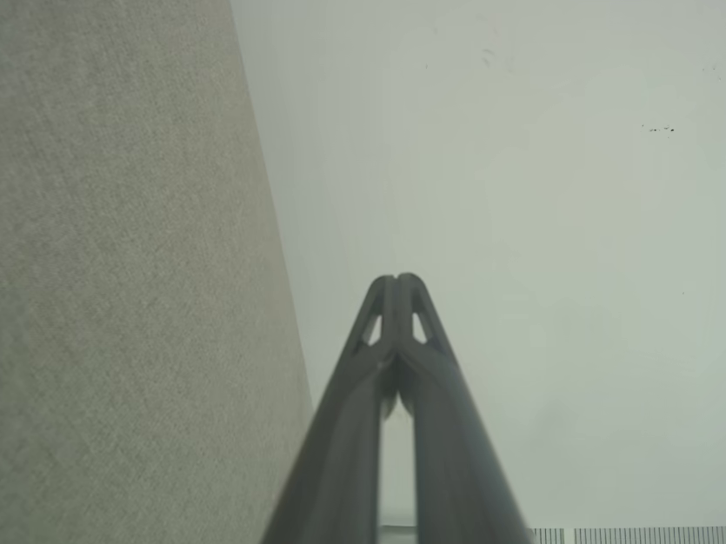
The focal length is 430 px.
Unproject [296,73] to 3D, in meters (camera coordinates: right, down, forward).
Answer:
(-0.087, -0.261, 0.559)

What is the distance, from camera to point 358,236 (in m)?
0.691

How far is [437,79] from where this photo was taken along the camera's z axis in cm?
54.0

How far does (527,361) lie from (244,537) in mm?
622

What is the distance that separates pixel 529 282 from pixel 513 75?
1.126 feet

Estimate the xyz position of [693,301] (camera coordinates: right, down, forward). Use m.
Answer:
(0.579, 0.053, 0.675)

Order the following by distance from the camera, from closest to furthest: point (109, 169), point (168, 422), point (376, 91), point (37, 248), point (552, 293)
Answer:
point (37, 248) → point (109, 169) → point (168, 422) → point (376, 91) → point (552, 293)

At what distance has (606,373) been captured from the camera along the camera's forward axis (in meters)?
0.799

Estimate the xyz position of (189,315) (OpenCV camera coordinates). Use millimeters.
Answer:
(-103, 25, 265)

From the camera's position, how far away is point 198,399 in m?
0.278

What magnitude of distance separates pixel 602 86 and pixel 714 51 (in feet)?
0.466

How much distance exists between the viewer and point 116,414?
0.683ft

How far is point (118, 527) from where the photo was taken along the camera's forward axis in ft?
0.696

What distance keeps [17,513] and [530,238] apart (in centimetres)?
64.7

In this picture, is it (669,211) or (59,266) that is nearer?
(59,266)

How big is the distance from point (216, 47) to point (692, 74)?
571mm

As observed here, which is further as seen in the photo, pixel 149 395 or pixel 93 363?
pixel 149 395

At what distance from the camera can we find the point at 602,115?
53.5 cm

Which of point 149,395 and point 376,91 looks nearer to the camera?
point 149,395

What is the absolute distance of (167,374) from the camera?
245mm

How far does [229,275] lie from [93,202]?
0.130m

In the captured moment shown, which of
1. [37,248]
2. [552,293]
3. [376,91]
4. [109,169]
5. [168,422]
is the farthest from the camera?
[552,293]

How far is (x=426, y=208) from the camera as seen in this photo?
650 mm
